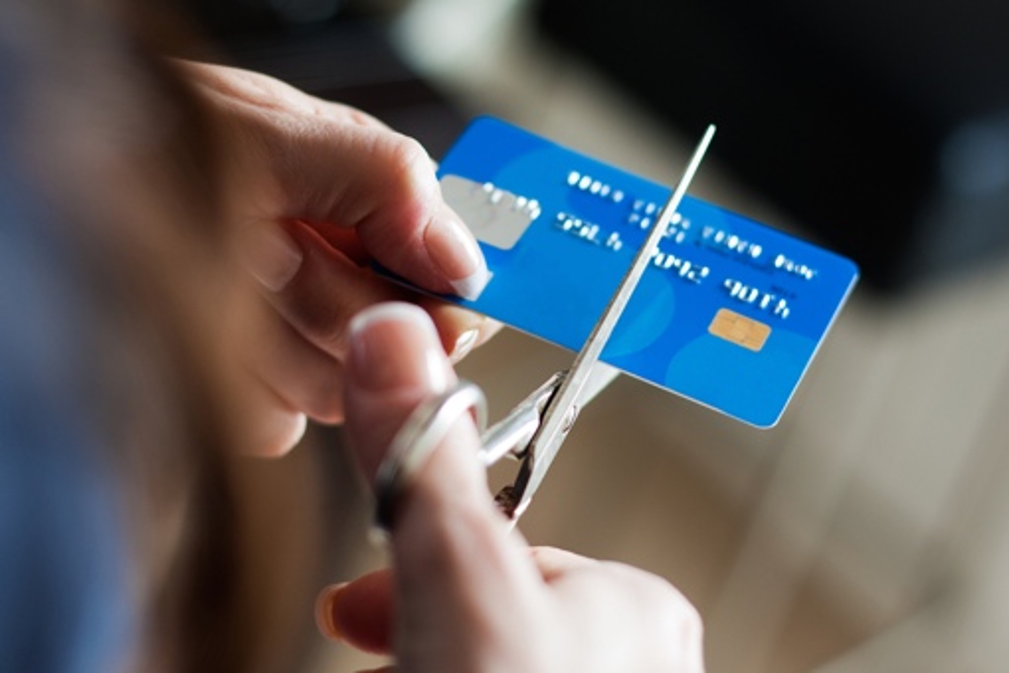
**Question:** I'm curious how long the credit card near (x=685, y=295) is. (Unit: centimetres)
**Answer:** 8.5

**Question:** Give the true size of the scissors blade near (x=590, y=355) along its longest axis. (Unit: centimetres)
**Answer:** 8.0

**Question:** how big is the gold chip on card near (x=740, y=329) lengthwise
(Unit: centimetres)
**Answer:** 1.1

